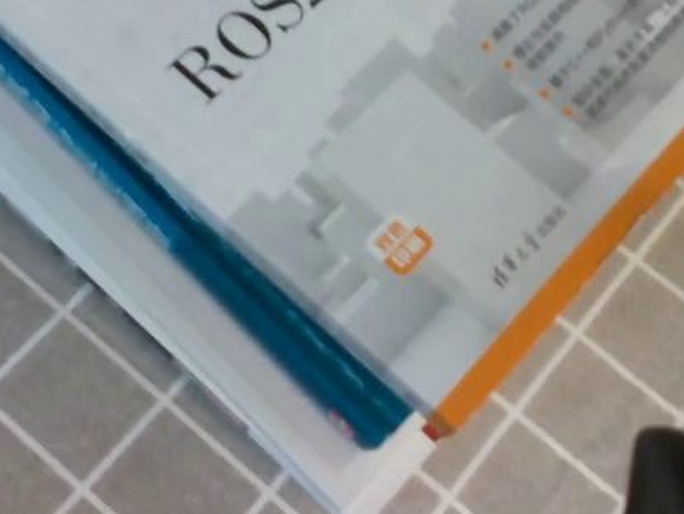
[INFO] Distance (the point at (467, 0), the point at (270, 330)) (centimeters): 11.4
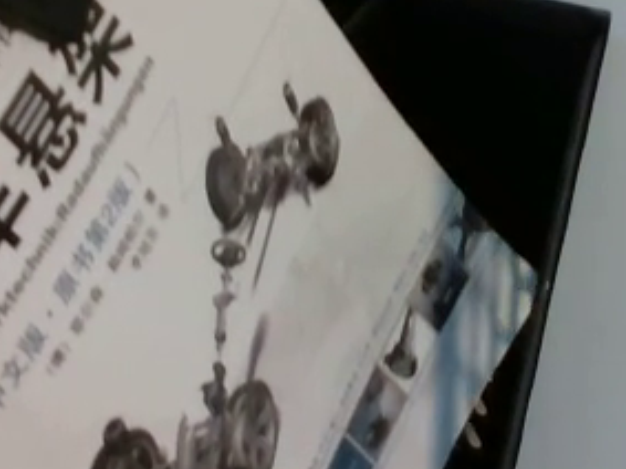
[INFO] Distance (the point at (501, 14), the stand near (498, 131)) (centimeters): 4.9
